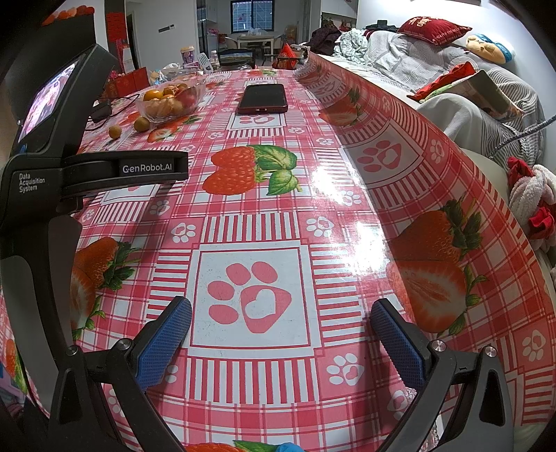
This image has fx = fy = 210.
[request] camera to pixel (429,308) distance pls
[reply] 10.2cm
[request] Report the depth value at pixel (221,178).
[reply] 18.1cm
[request] Report the depth value at pixel (316,106).
[reply] 29.1cm
[request] what depth is pixel (316,368) at
[reply] 9.1cm
[request] whats closer to the camera pixel (206,312) or pixel (269,409)
[reply] pixel (269,409)
[request] what's the real distance pixel (269,409) to pixel (429,308)
[reply] 10.6cm
